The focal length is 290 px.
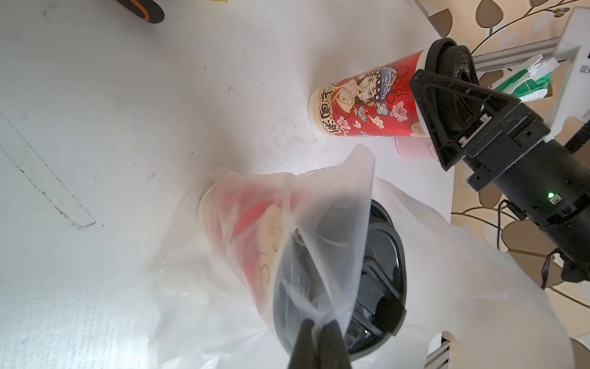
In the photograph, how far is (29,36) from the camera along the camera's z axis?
19.8 cm

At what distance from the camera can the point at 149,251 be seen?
9.94 inches

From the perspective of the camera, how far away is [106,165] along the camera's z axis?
23.0cm

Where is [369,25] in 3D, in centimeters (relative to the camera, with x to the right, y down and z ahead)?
(12.3, -24.3, 44.3)

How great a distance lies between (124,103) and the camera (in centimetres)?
23.4

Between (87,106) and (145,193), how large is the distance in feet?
0.236

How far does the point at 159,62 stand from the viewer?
249mm

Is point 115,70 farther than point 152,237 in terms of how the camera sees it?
No

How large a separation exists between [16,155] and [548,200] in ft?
1.292

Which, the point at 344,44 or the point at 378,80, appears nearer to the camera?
the point at 378,80

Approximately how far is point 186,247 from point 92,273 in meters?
0.067

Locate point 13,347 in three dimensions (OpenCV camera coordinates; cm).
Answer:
(-17.9, 9.8, 20.4)

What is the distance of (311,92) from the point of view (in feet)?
1.201

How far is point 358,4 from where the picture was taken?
42.3 centimetres

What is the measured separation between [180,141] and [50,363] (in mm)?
171

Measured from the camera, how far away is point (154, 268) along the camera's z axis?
0.836 feet

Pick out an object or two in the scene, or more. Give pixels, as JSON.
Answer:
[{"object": "bag", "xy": [488, 273]}, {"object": "cup", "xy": [239, 220]}]

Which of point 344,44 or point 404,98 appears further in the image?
point 344,44
